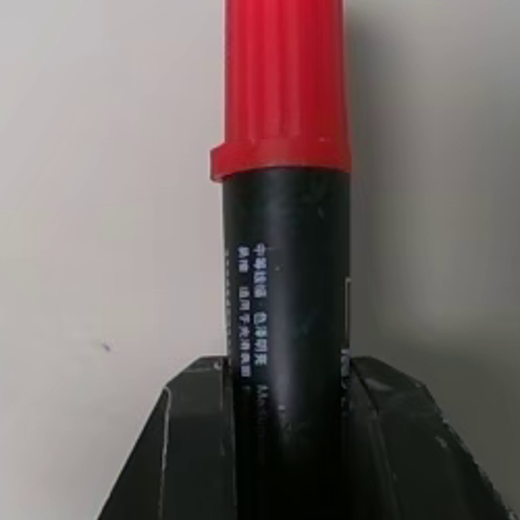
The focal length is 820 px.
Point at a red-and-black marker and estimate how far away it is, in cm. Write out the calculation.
Position in the image: (283, 157)
Opposite edges: (228, 333), (346, 332)
Apparent size = sqrt((346 - 228)^2 + (333 - 332)^2) = 118 px
True size ≈ 1.6 cm
Depth = focal length * true size / apparent size = 820 * 1.6 / 118 = 11.1 cm
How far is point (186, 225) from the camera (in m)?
0.146
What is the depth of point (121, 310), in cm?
14.6
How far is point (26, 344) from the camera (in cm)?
14.6
